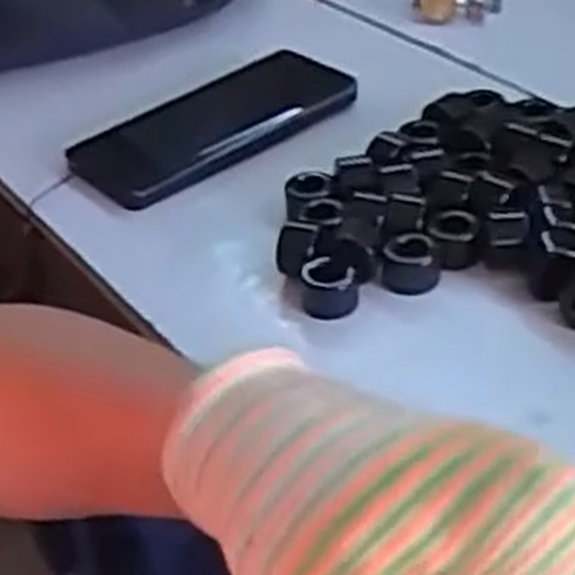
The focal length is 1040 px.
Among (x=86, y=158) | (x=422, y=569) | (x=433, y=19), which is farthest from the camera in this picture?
(x=433, y=19)

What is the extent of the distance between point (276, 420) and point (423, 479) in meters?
0.04

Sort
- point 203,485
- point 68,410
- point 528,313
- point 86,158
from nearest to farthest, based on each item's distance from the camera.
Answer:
point 203,485
point 68,410
point 528,313
point 86,158

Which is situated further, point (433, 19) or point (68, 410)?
point (433, 19)

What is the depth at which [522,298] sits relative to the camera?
1.566 feet

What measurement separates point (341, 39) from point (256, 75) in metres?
0.10

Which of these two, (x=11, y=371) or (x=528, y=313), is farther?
(x=528, y=313)

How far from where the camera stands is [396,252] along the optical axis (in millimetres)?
487

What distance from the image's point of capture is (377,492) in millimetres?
216

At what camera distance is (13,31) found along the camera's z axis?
0.73m

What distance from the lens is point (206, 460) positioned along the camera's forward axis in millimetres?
251

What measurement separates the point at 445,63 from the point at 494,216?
22.0 centimetres

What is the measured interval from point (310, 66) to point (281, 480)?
46.8cm

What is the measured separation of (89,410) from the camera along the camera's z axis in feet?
1.03

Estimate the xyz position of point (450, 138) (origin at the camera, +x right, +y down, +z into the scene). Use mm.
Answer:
(84, -76, 557)

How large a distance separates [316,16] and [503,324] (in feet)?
1.25

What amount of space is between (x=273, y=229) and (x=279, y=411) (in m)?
0.29

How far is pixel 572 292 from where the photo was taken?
0.45 meters

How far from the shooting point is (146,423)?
28.2 cm

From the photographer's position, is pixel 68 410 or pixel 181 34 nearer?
pixel 68 410

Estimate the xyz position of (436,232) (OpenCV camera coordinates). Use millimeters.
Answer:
(69, -25, 495)

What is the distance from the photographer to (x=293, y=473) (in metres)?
0.23

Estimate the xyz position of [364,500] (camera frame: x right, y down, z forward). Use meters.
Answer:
(0.016, 0.045, 0.216)
